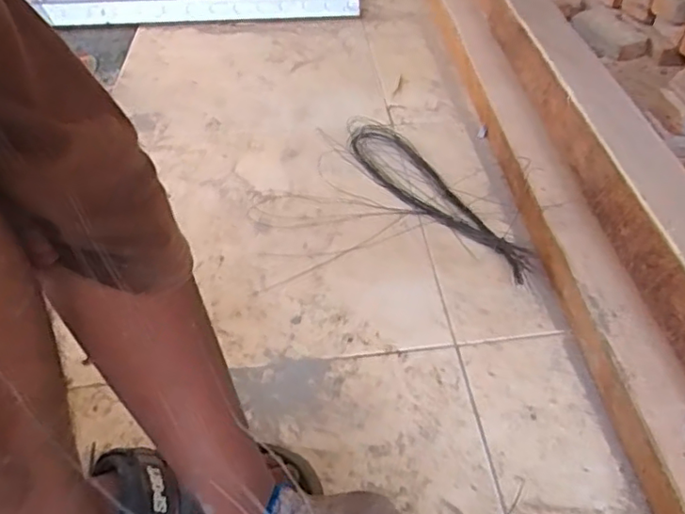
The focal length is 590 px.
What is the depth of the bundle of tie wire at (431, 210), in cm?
86.0
